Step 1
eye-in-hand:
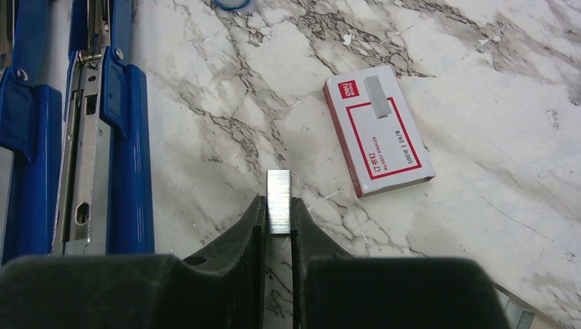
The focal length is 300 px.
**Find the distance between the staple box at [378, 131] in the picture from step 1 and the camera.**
15.6 centimetres

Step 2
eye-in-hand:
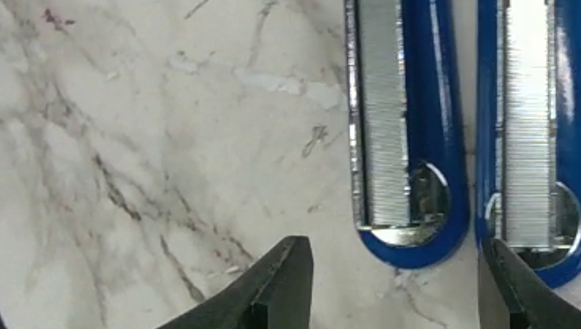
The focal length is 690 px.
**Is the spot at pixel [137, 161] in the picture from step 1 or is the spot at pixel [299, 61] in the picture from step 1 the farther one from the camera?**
the spot at pixel [299, 61] in the picture from step 1

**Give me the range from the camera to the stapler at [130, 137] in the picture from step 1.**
15.8 centimetres

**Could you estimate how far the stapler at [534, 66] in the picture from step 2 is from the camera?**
17.9 centimetres

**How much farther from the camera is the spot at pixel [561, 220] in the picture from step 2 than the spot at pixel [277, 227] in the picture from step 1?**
4.5 centimetres

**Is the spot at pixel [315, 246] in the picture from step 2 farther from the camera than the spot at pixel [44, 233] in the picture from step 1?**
yes

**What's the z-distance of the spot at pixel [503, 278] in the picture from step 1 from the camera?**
14.1 centimetres

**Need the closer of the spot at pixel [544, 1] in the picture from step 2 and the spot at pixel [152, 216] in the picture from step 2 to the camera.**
the spot at pixel [544, 1] in the picture from step 2

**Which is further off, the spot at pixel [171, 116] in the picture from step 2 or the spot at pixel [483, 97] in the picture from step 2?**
the spot at pixel [171, 116] in the picture from step 2

